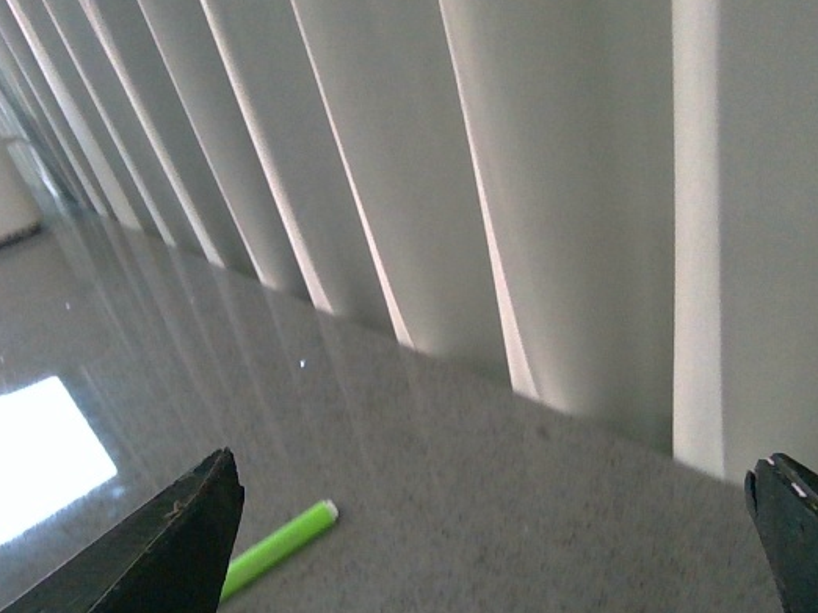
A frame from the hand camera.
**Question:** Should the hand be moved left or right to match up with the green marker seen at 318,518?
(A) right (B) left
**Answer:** (B) left

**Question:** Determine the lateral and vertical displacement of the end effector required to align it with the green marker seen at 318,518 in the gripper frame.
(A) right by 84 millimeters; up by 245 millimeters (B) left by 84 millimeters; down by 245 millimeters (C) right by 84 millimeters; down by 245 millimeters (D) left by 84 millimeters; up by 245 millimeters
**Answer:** (B) left by 84 millimeters; down by 245 millimeters

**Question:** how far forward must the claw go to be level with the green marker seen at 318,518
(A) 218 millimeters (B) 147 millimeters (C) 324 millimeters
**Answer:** (A) 218 millimeters

